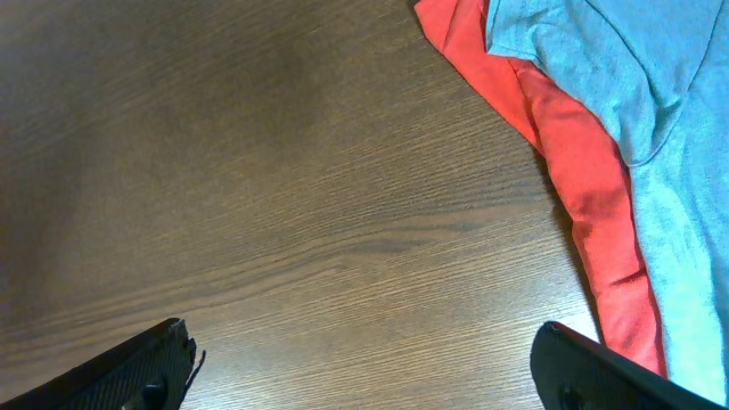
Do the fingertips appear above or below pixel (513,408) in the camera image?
The fingertips appear above pixel (513,408) in the camera image.
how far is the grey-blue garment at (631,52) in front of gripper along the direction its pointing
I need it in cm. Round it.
The grey-blue garment at (631,52) is 15cm ahead.
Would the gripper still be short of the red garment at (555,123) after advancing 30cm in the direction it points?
No
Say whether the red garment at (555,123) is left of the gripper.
No
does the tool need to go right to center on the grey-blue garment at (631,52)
Yes
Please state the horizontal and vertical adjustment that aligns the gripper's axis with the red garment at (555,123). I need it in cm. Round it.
It's 12cm to the right and 2cm up.
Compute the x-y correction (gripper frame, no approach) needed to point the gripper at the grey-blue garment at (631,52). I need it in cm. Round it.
It's 15cm to the right and 6cm up.
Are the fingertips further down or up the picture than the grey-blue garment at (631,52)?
In the picture, the fingertips appear further down.
